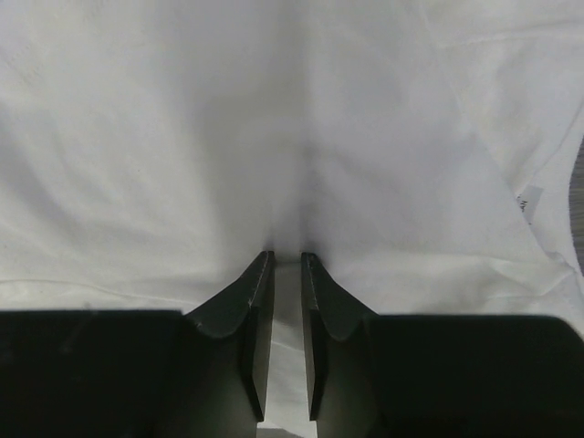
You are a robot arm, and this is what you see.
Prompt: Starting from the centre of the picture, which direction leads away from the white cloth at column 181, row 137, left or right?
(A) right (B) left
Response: A

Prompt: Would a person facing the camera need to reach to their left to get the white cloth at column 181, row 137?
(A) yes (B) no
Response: B

